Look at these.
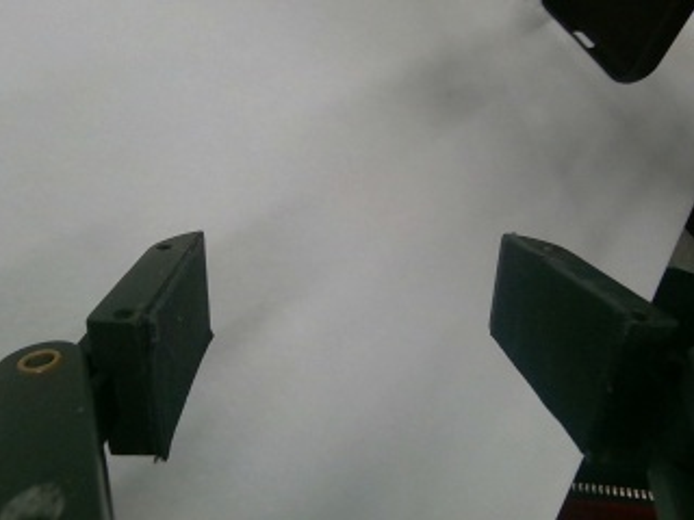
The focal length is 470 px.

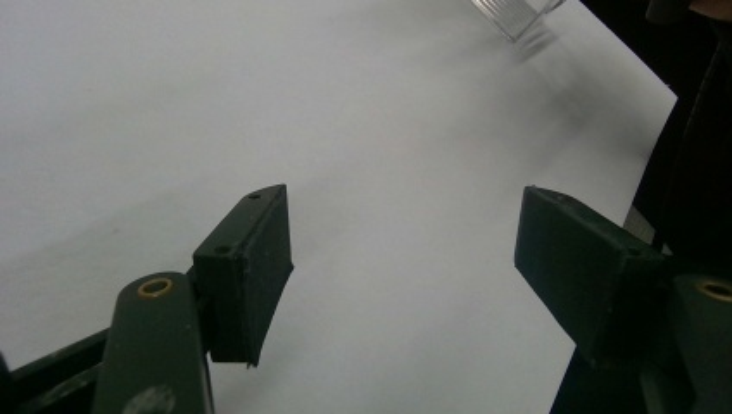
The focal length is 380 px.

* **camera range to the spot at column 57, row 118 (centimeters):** 14.8
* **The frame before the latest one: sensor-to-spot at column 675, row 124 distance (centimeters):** 35.1
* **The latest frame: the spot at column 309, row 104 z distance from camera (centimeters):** 20.8
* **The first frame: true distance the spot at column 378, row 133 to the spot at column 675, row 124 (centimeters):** 25.9
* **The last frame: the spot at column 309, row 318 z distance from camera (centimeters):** 15.5
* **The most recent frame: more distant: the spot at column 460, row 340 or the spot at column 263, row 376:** spot at column 460, row 340
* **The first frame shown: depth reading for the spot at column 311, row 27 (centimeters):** 22.1
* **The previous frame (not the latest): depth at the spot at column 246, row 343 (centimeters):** 14.8
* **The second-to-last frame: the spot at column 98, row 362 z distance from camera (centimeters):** 6.8
